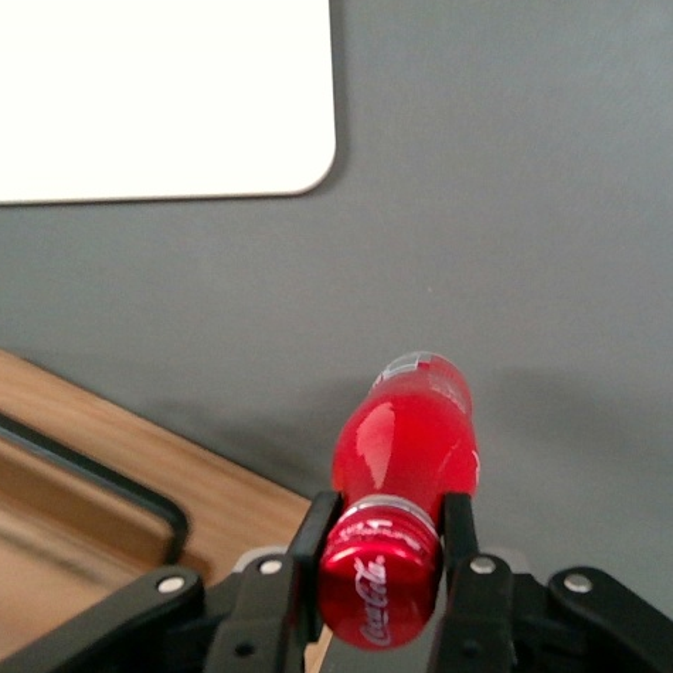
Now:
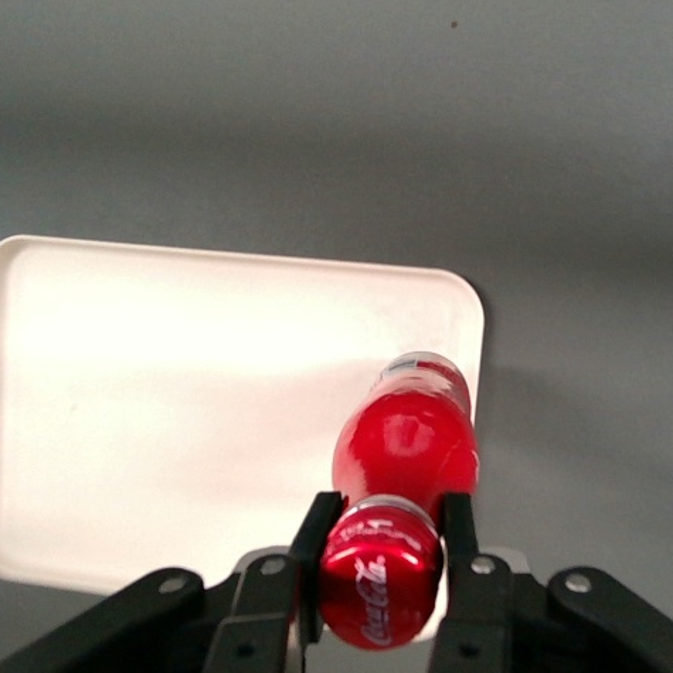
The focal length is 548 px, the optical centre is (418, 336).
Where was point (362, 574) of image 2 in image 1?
moved
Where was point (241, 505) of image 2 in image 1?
[102, 82]
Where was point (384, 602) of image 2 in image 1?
moved
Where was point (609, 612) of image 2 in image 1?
on the gripper
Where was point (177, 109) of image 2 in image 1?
out of view
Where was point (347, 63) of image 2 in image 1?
out of view
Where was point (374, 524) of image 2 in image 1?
moved
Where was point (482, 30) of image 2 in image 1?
out of view
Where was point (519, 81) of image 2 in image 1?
out of view
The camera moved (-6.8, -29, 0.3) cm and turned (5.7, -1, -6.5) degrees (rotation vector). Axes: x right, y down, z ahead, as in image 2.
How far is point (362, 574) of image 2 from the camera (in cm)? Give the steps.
Same point in image 1: it moved, so can't triangulate
Depth by eye ≈ 11.6 cm
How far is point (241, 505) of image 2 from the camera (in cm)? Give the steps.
Same point in image 1: (102, 82)
Lens distortion: small
Corrected for the turn = (102, 82) rotated by (-5.7, 1, 6.5) degrees = (154, 116)
Disparity in y = 116 - 505 = -389 px
Pixels from centre = 116 - 336 = -220 px
Depth = (focal length * move down - pixels from centre * move ahead) / disparity = (548 * (-29) - (-220) * 0.3) / (-389) = (-15892 - (-66)) / (-389) = -15826 / (-389) = 40.7 cm
